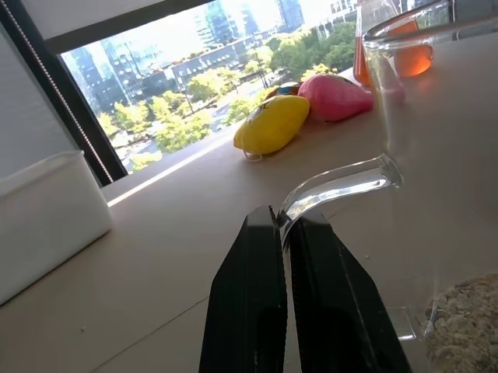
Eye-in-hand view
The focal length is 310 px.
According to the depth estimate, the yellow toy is 15 in from the camera.
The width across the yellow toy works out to 2 in.
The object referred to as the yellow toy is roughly 4 in long.
